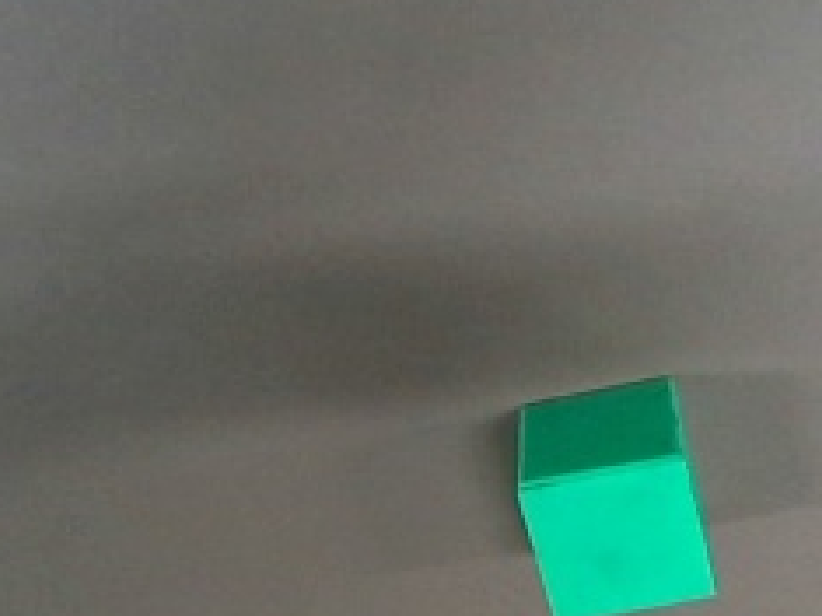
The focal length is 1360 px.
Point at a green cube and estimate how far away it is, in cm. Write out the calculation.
Pixel: (606, 484)
Edges: (587, 392), (632, 611)
Size in pixels = sqrt((632 - 587)**2 + (611 - 392)**2) = 224 px
Actual size ~ 4.9 cm
Depth = focal length * actual size / size in pixels = 1360 * 4.9 / 224 = 29.8 cm
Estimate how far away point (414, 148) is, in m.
0.282
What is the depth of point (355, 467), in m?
0.315
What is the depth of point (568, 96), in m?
0.277
